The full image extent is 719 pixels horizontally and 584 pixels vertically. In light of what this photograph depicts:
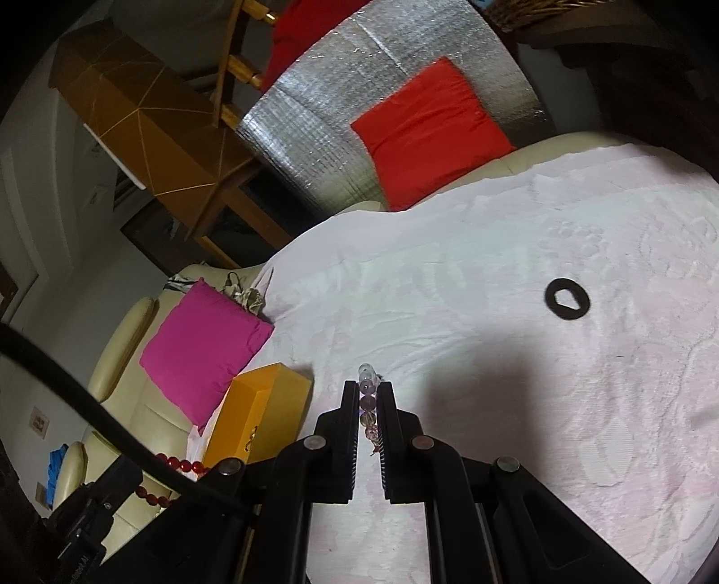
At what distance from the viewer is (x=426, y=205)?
55.7 cm

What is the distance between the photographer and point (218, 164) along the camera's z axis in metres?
0.886

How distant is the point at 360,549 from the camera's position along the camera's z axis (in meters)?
0.193

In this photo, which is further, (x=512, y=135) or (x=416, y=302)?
(x=512, y=135)

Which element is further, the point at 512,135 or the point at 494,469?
the point at 512,135

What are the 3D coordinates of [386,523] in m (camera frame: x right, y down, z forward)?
(0.020, 0.187, 0.199)

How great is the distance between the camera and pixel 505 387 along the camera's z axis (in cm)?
21.1

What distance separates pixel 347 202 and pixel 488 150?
65.0 cm

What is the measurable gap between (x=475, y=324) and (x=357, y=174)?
908 mm

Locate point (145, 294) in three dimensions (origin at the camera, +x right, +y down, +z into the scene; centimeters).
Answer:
(-350.4, -35.3, 341.8)

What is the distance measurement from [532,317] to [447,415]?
0.124 metres

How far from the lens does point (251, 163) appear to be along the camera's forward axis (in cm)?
98.3

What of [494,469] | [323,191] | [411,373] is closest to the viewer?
[494,469]

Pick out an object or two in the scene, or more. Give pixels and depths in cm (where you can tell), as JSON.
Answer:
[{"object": "pale bracelet", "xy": [367, 395]}, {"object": "white cloth", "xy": [494, 360], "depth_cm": 23.5}]

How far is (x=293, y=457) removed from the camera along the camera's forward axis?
0.070 m

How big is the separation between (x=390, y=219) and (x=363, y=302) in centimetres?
27.9

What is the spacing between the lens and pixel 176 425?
68.8 centimetres

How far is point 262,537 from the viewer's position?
0.134 feet
